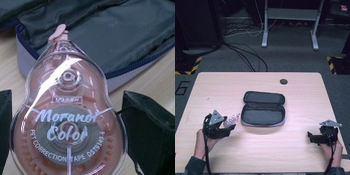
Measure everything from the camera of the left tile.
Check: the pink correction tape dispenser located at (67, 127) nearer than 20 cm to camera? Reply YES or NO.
YES
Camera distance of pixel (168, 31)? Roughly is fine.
approx. 26 cm
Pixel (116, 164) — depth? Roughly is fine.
approx. 8 cm
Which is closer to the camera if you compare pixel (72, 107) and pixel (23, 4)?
pixel (72, 107)
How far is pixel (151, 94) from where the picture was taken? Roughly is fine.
approx. 23 cm
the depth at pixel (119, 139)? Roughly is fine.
approx. 9 cm
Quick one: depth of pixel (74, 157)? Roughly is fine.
approx. 8 cm
